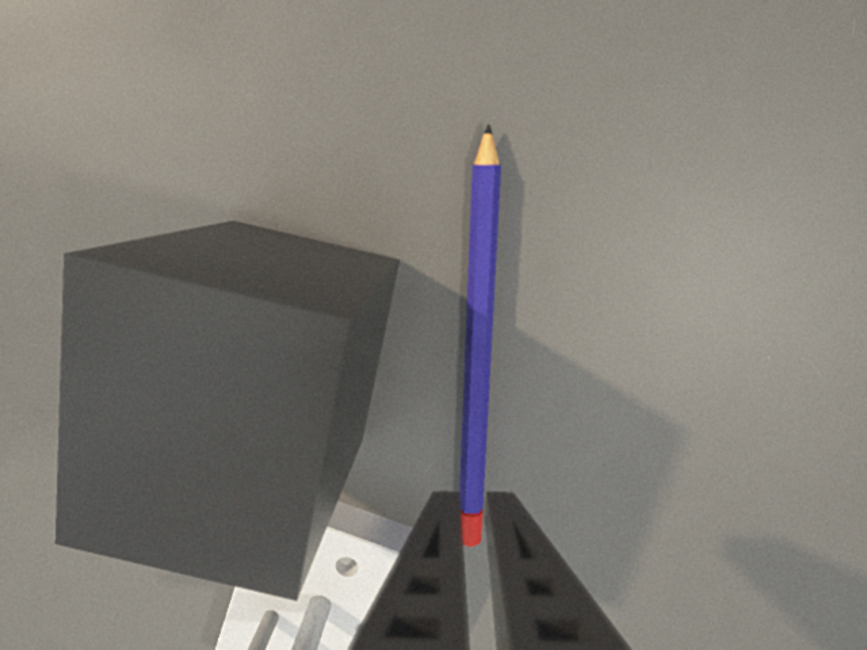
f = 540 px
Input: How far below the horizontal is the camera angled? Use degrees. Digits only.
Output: 74
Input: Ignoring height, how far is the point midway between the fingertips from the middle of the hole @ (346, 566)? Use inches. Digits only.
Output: 2.6
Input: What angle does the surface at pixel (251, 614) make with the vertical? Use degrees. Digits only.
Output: 90
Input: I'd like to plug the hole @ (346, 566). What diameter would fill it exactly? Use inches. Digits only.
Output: 0.3
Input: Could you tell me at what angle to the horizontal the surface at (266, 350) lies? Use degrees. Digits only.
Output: 0
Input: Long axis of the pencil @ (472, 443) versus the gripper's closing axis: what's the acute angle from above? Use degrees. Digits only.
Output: 89
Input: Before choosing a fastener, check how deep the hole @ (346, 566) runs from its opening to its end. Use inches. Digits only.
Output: 0.2
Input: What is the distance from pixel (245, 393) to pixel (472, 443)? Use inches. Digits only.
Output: 3.1
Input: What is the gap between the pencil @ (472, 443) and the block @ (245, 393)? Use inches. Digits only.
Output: 0.7
